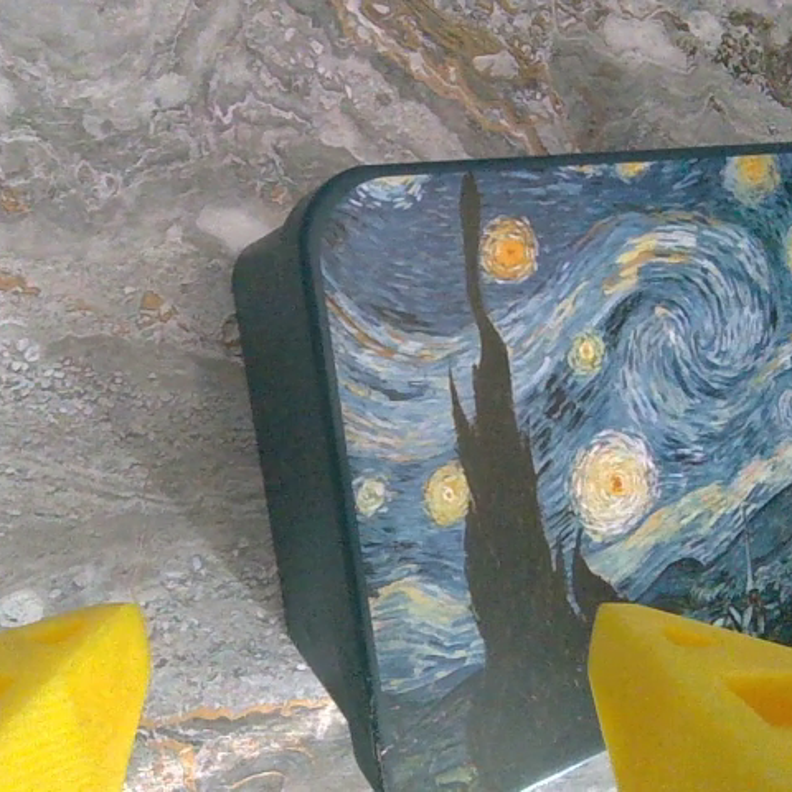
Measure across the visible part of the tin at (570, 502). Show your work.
Real size ~ 12.6 cm
Edges: (552, 158), (584, 757)
Size in the image = sqrt((584 - 552)**2 + (757 - 158)**2) = 600 px
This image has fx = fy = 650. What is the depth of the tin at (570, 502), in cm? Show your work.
Distance = focal length * real size / size in the image = 650 * 12.6 / 600 = 13.7 cm
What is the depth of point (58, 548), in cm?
16.7
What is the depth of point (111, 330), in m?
0.167
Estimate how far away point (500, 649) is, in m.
0.129
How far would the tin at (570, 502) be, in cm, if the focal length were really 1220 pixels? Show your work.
Distance = focal length * real size / size in the image = 1220 * 12.6 / 600 = 25.6 cm
